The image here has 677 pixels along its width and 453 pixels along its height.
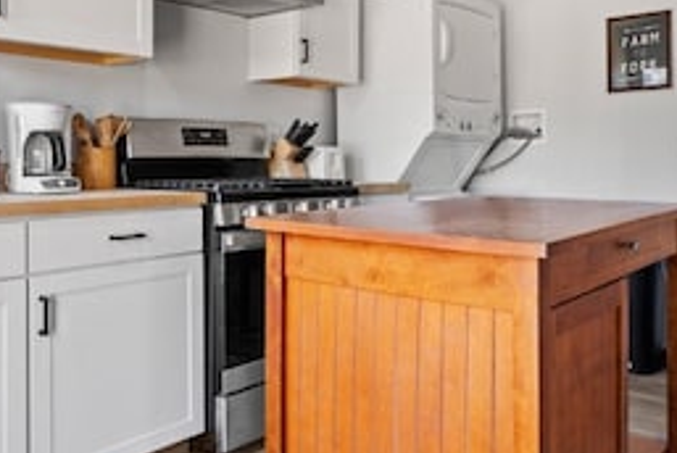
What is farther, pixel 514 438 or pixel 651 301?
pixel 651 301

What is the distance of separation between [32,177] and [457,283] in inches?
71.9

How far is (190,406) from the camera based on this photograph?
8.43ft

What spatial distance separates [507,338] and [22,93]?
2255 millimetres

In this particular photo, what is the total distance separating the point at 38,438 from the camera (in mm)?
2141

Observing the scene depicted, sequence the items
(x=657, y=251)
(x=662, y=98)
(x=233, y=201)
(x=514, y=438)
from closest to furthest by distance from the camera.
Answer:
(x=514, y=438)
(x=657, y=251)
(x=233, y=201)
(x=662, y=98)

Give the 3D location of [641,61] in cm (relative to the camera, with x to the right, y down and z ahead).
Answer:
(150, -82, 366)

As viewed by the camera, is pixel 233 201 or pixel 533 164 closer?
pixel 233 201

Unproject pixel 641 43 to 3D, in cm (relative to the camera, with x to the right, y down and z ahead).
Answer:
(150, -91, 365)

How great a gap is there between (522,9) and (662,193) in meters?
1.26

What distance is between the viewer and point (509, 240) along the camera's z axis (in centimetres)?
106

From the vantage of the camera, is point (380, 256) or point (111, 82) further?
point (111, 82)

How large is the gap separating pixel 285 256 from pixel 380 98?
258 centimetres

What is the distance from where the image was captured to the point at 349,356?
1298 millimetres

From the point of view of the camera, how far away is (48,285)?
84.2 inches

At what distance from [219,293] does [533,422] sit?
166 centimetres

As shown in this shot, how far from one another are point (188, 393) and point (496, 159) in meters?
2.40

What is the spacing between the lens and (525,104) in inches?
162

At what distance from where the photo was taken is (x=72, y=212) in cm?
217

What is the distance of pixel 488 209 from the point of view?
1.61 m

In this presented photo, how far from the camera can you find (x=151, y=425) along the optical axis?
2.45 metres

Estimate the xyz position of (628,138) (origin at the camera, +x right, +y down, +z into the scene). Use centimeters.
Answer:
(147, -45, 375)

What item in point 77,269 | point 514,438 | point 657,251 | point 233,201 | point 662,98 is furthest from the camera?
point 662,98
